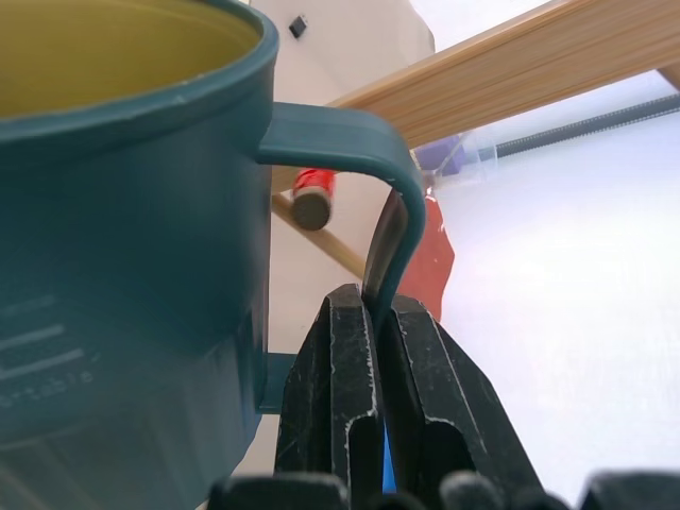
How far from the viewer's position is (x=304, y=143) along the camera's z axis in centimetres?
6.5

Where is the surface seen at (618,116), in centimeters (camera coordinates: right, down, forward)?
(50.6, -24.7, 73.7)

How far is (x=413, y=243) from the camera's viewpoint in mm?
69

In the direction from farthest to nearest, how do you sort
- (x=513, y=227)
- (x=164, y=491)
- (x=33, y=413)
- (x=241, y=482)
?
(x=513, y=227)
(x=164, y=491)
(x=33, y=413)
(x=241, y=482)

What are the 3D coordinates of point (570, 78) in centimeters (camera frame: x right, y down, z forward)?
(6.3, -4.8, 11.2)

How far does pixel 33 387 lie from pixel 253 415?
56 mm

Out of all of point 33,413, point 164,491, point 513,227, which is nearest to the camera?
point 33,413

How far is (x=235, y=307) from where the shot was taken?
7.7 cm

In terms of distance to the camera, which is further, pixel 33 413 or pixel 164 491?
pixel 164 491

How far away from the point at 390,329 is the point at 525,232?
2.414 ft

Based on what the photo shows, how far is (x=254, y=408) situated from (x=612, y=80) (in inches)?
5.01

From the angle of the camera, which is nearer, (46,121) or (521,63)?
(46,121)

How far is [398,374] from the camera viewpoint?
67 millimetres

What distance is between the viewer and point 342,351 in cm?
6.7

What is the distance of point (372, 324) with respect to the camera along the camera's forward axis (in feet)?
0.257

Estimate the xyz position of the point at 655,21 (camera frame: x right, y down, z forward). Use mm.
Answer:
(77, -56, 99)

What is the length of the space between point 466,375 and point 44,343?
0.065 meters

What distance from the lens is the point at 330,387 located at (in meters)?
0.061

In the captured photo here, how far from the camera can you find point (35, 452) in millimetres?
74

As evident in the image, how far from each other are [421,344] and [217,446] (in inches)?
2.45

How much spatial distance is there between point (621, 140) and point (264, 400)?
0.821 meters

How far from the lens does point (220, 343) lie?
0.079 m
